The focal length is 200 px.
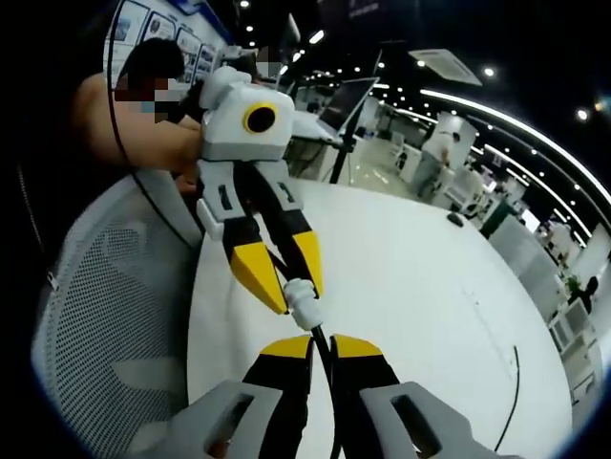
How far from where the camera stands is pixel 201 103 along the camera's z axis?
0.124 metres

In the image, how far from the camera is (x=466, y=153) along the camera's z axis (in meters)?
4.169

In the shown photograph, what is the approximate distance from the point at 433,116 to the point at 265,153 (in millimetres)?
6747

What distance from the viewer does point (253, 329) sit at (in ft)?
0.739

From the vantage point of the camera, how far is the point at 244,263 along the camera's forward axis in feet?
0.389

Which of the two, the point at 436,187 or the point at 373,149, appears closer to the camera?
the point at 436,187

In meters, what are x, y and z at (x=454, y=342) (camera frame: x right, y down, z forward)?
(0.263, 0.198, 0.268)

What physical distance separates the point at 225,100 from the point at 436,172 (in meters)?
3.900

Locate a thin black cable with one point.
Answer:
(325, 356)

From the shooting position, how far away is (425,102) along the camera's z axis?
4276 mm

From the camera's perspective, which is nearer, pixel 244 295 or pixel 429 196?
pixel 244 295

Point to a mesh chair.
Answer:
(115, 287)

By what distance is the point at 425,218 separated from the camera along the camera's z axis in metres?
0.678

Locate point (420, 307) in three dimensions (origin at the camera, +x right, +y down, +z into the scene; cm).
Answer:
(20.0, 13.3, 32.4)

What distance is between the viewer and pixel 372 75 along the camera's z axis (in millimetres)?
520

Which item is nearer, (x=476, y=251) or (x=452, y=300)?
(x=452, y=300)

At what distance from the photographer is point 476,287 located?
42.4 cm

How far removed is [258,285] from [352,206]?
489 mm

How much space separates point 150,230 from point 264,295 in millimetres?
204

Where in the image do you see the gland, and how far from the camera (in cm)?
[301, 295], 12.0 cm
